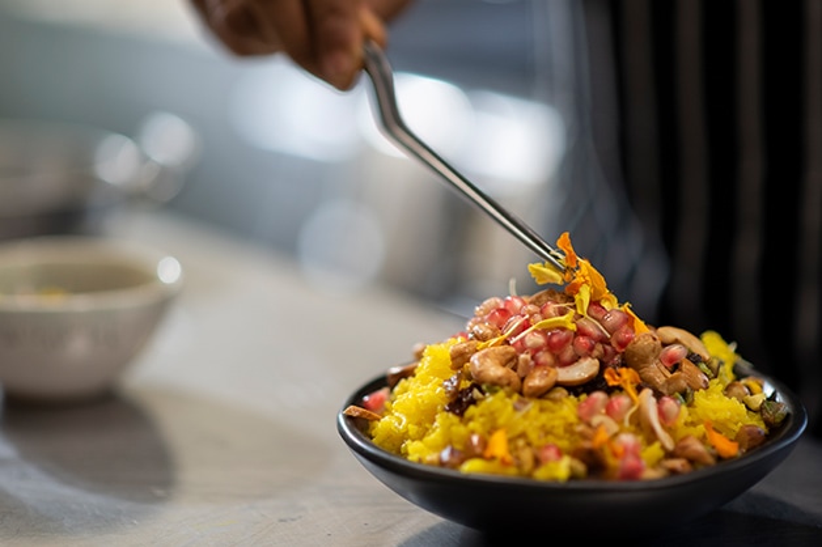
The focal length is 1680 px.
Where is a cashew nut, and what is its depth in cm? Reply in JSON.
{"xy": [653, 419], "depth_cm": 63.7}
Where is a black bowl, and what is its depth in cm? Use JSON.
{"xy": [572, 496], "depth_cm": 60.7}
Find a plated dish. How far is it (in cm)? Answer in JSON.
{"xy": [570, 415], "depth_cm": 63.6}
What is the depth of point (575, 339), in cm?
65.8
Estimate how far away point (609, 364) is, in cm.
65.9
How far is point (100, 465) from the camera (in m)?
0.798
